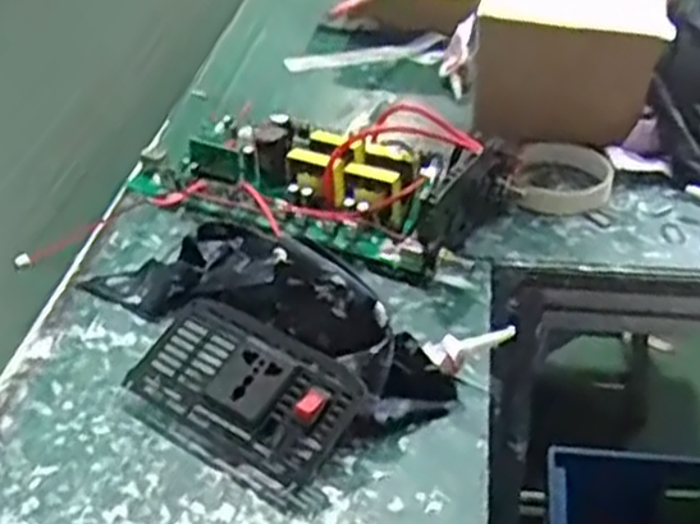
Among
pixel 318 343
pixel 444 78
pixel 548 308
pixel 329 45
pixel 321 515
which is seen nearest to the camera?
pixel 321 515

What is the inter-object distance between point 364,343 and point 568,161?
0.31 meters

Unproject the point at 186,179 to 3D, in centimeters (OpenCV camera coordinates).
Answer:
(-12.5, -6.3, 71.9)

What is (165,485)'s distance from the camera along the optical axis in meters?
0.49

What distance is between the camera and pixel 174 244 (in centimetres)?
66.8

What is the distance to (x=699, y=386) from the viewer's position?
160.4cm

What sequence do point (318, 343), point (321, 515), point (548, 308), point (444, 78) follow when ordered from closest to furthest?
point (321, 515) → point (318, 343) → point (548, 308) → point (444, 78)

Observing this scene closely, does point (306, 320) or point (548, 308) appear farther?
point (548, 308)

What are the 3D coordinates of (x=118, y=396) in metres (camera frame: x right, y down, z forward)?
(-0.133, 0.077, 0.543)

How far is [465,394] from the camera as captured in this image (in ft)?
1.79

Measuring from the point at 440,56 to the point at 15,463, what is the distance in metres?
0.59

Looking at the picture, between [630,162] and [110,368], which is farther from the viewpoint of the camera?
[630,162]

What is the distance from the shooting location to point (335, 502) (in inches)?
19.07

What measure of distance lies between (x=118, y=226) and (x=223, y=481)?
256 mm

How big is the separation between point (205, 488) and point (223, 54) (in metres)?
0.56

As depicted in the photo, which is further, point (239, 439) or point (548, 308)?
point (548, 308)

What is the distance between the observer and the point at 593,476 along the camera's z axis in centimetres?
111.3

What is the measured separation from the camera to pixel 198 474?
49.8 centimetres

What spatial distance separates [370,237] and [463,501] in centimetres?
22.9

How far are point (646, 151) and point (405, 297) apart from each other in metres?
0.26

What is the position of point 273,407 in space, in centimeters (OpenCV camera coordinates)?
(-4.1, 7.8, 50.4)

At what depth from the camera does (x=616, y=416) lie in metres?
1.53

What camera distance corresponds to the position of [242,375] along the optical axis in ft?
1.70
